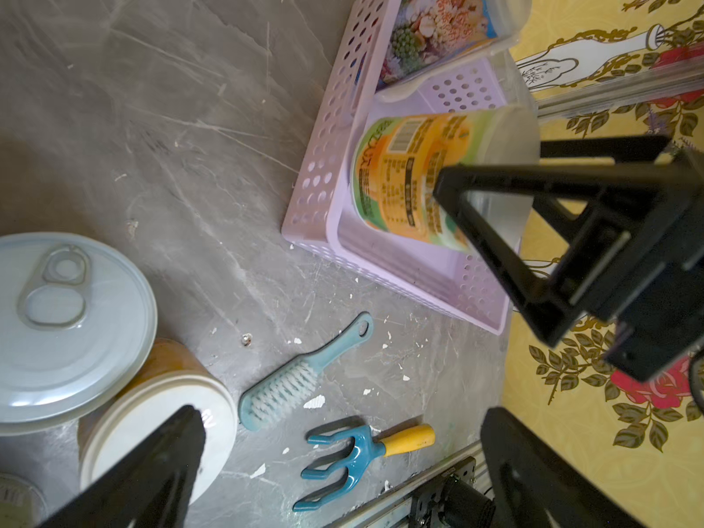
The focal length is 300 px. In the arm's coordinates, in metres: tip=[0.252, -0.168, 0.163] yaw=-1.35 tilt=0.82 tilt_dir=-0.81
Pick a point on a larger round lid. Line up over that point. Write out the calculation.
Larger round lid: pixel (34, 312)
Going straight down, the gripper lands at: (189, 317)
Offset right in the image ≈ -0.073 m
Offset up in the image ≈ 0.029 m
Image right, in the arm's axes = (cos(yaw), sin(yaw)) = (cos(-1.35), sin(-1.35)) = (0.219, -0.976)
Image up, in the arm's axes = (-sin(yaw), cos(yaw)) = (0.976, 0.219)
Move = offset right × image right + offset up × image up = -0.073 × (0.219, -0.976) + 0.029 × (0.976, 0.219) = (0.012, 0.078) m
Goal = tip + move = (0.252, -0.168) + (0.012, 0.078) = (0.264, -0.090) m
Distance to move = √(0.012² + 0.078²) = 0.079 m
Lined up already (within 0.02 m)? 0.079 ≥ 0.02, so no
